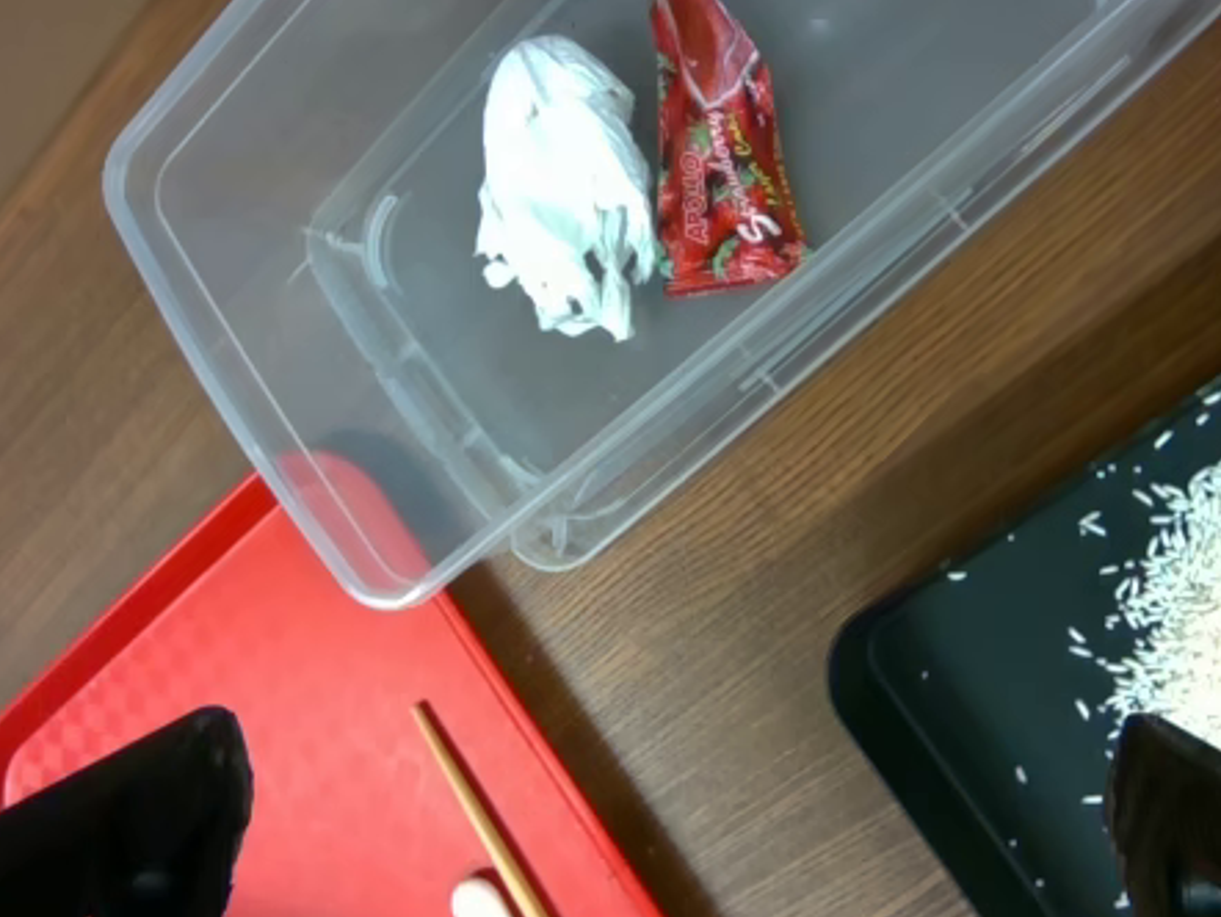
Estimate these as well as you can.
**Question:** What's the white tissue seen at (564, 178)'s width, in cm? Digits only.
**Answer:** 6.1

